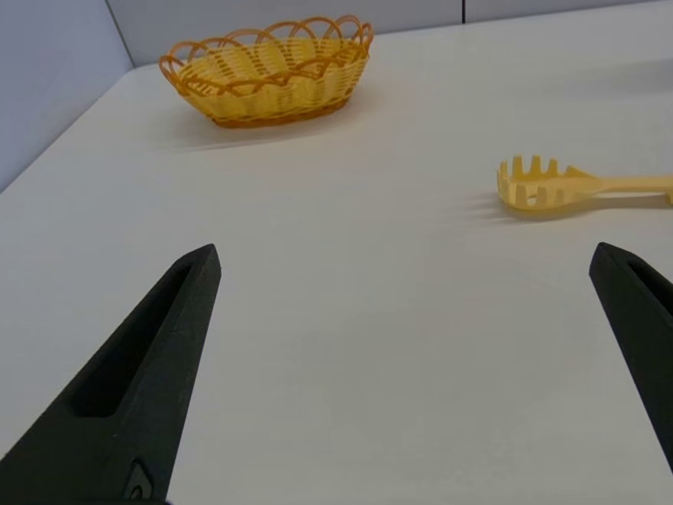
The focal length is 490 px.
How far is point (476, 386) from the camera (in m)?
0.20
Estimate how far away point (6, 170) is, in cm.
40.7
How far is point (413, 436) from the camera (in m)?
0.19
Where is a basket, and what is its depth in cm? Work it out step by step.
Pixel: (294, 75)
Opposite edges: (178, 92), (368, 56)
Size in pixels = √((368 - 178)² + (92 - 56)²) = 193 px
Real size ≈ 15.8 cm
Distance from the camera = focal length × real size / size in pixels = 490 × 15.8 / 193 = 40.1 cm
